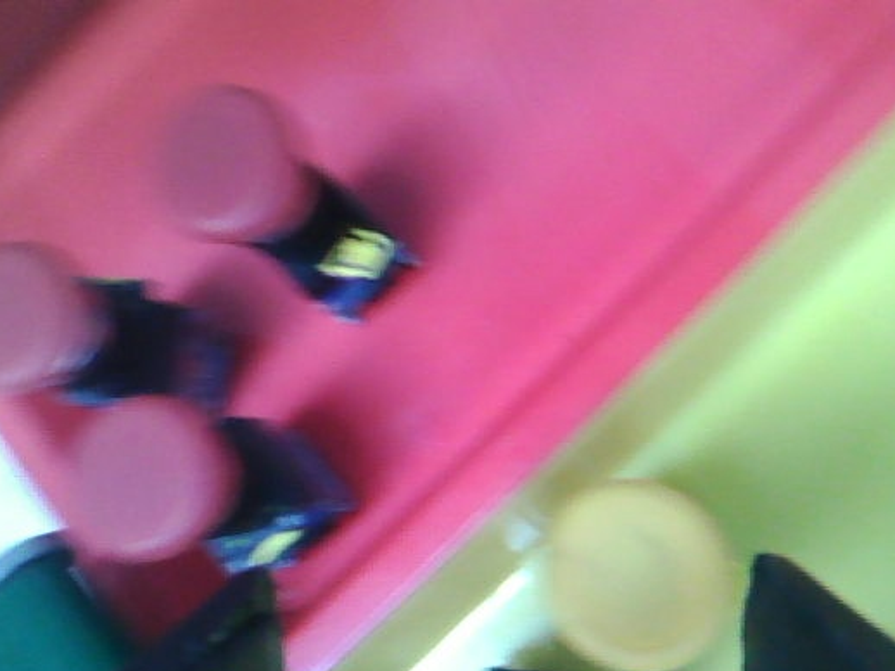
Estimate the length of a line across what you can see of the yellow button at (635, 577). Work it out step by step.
Physical size ≈ 3.7 cm
Endpoints: (548, 577), (733, 577)
Size in the image = 733 − 548 = 185 px
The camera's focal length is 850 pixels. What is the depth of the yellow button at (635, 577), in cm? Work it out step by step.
Depth = focal length × physical size / size in the image = 850 × 3.7 / 185 = 17.0 cm
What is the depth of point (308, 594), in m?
0.258
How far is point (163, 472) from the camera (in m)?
0.191
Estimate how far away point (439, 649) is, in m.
0.250
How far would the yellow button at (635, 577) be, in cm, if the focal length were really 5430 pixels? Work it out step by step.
Depth = focal length × physical size / size in the image = 5430 × 3.7 / 185 = 108.6 cm
